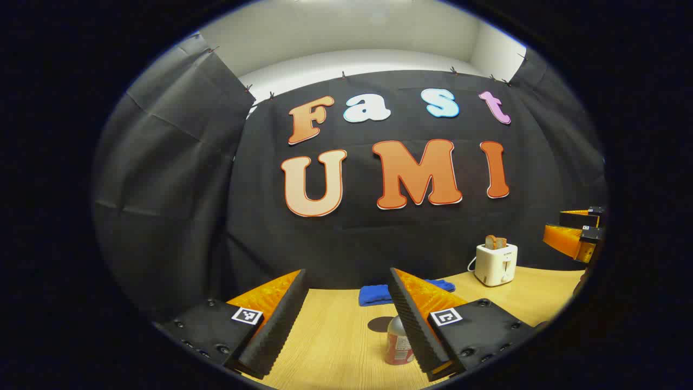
**What distance is the spot at 445,231 from the camera at?
A) 61 centimetres
B) 41 centimetres**
A) 61 centimetres

**Say the depth of the spot at 266,261.
A) 50 centimetres
B) 71 centimetres
C) 100 centimetres**
B) 71 centimetres

**So how far away from us is the spot at 264,112 in this picture?
A) 46 centimetres
B) 171 centimetres
C) 89 centimetres**
C) 89 centimetres

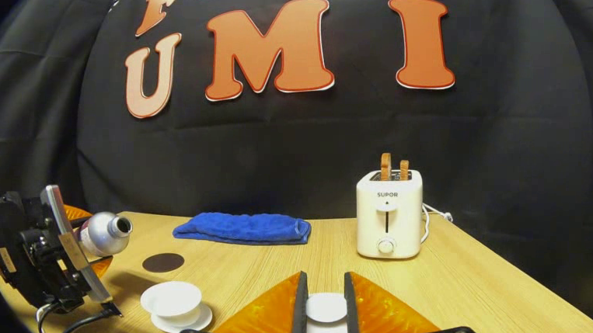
**What distance is the wooden table at 491,300 from the camera at?
A) 21 centimetres
B) 11 centimetres**
A) 21 centimetres

**Say the depth of the coaster at 163,261.
A) 22 centimetres
B) 45 centimetres**
B) 45 centimetres

**So how far away from us is the blue folded cloth at 242,227 in this picture?
A) 37 centimetres
B) 61 centimetres**
B) 61 centimetres

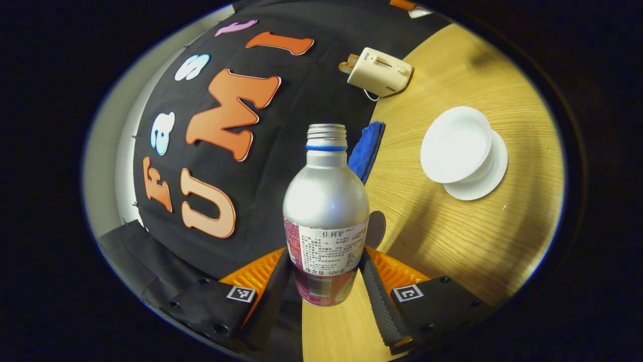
**What distance is the spot at 360,230 from the camera at?
A) 10 centimetres
B) 6 centimetres**
A) 10 centimetres

**Say the depth of the spot at 307,82.
A) 47 centimetres
B) 103 centimetres
C) 497 centimetres
D) 227 centimetres**
A) 47 centimetres

**So how far away from us is the spot at 248,163 in this picture?
A) 50 centimetres
B) 32 centimetres**
A) 50 centimetres

